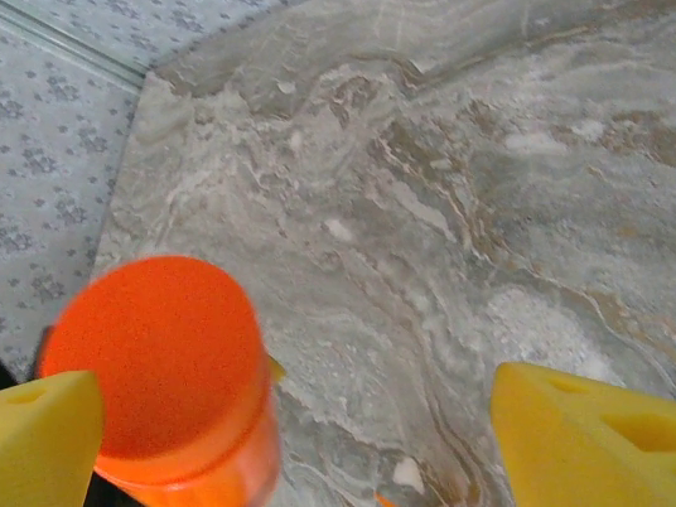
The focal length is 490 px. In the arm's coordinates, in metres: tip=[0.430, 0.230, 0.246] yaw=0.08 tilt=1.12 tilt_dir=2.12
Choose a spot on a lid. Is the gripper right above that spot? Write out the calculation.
Lid: pixel (155, 375)
Going straight down, the gripper lands at: (614, 430)
Offset right in the picture ≈ -0.031 m
Offset up in the picture ≈ 0.005 m
Picture right, in the arm's axes = (cos(yaw), sin(yaw)) = (cos(0.08), sin(0.08)) = (0.997, 0.080)
Picture up, in the arm's axes = (-sin(yaw), cos(yaw)) = (-0.080, 0.997)
Move = offset right · picture right + offset up · picture up = -0.031 · (0.997, 0.080) + 0.005 · (-0.080, 0.997) = (-0.031, 0.003) m
Goal = tip + move = (0.430, 0.230) + (-0.031, 0.003) = (0.399, 0.233) m
Length of the move = √((-0.031)² + 0.003²) = 0.031 m
Lined up (within 0.02 m)? 0.031 ≥ 0.02, so no
